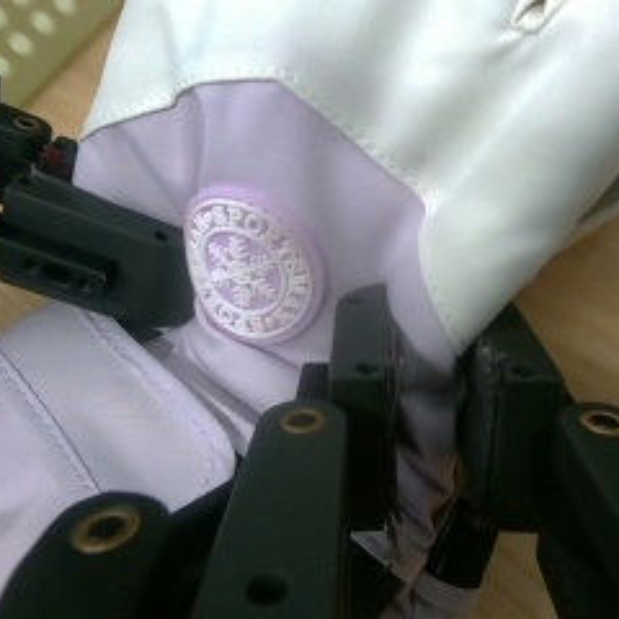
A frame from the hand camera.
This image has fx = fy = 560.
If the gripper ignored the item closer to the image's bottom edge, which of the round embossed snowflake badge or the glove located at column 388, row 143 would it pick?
The glove.
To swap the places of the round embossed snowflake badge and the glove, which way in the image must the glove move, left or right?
Left.
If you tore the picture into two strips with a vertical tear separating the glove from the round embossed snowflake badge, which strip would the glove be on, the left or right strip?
Right.
